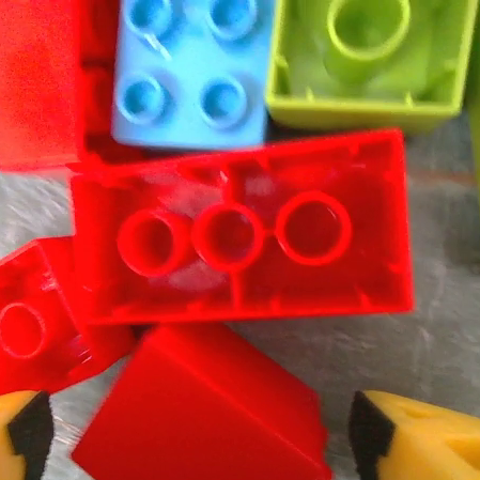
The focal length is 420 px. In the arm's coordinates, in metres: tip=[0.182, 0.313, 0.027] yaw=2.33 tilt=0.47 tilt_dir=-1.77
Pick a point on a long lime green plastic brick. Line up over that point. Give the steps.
Long lime green plastic brick: at (357, 63)
Where the gripper would land: (200, 410)
Gap right in the image ≈ 0.031 m
Gap up in the image ≈ 0.070 m
Image right, in the arm's axes = (cos(yaw), sin(yaw)) = (cos(2.33), sin(2.33)) = (-0.688, 0.725)
Image up, in the arm's axes = (-sin(yaw), cos(yaw)) = (-0.725, -0.688)
Move = gap right × image right + gap up × image up = 0.031 × (-0.688, 0.725) + 0.070 × (-0.725, -0.688) = (-0.072, -0.026) m
New position = tip + move = (0.182, 0.313) + (-0.072, -0.026) = (0.110, 0.287) m
Distance to move = √((-0.072)² + (-0.026)²) = 0.077 m
Lined up before moving (within 0.02 m)? 0.077 ≥ 0.02, so no
